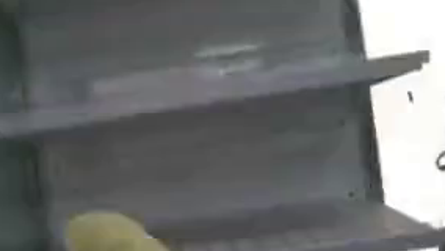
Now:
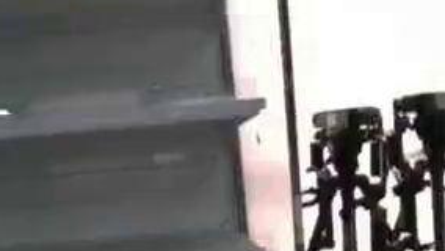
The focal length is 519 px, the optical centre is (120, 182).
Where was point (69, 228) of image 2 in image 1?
[186, 206]
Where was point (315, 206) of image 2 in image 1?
out of view
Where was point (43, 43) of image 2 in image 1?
[146, 6]
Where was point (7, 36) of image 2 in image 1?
[106, 2]
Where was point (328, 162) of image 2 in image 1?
out of view
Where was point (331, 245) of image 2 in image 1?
out of view
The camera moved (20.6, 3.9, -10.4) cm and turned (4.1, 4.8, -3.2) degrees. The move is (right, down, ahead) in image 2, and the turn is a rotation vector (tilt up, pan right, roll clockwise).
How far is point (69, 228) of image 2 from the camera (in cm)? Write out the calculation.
In image 1: (186, 206)
Lens distortion: small
Without the rotation = (186, 206) rotated by (-4.1, -4.8, 3.2) degrees = (140, 246)
Disparity in x = 140 - 69 = 71 px
Pixels from centre = 140 - 120 = 20 px
Depth = (focal length · move right - pixels from centre · move ahead) / disparity = (519 · 20.6 - 20 · (-10.4)) / 71 = (10691.4 - (-208)) / 71 = 10899.4 / 71 = 153.5 cm
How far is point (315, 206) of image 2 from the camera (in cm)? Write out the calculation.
In image 1: out of view, so can't triangulate
Depth ≈ 147.0 cm
